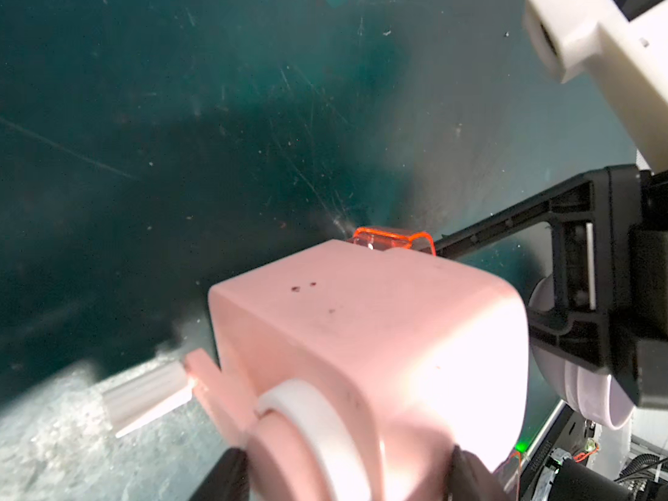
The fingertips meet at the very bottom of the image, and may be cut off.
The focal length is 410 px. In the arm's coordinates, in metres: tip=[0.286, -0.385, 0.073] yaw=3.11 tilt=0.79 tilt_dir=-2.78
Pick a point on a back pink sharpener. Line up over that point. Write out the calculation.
Back pink sharpener: at (373, 349)
Where the gripper would land: (349, 478)
Error right in the picture ~ 0.001 m
Error up in the picture ~ 0.032 m
Picture right, in the arm's axes = (cos(yaw), sin(yaw)) = (cos(3.11), sin(3.11)) = (-1.000, 0.032)
Picture up, in the arm's axes = (-sin(yaw), cos(yaw)) = (-0.032, -1.000)
Move = error right * picture right + error up * picture up = 0.001 * (-1.000, 0.032) + 0.032 * (-0.032, -1.000) = (-0.002, -0.032) m
New position = tip + move = (0.286, -0.385) + (-0.002, -0.032) = (0.284, -0.417) m
Length of the move = sqrt((-0.002)**2 + (-0.032)**2) = 0.032 m
Lined up already (within 0.02 m)? 0.032 >= 0.02, so no
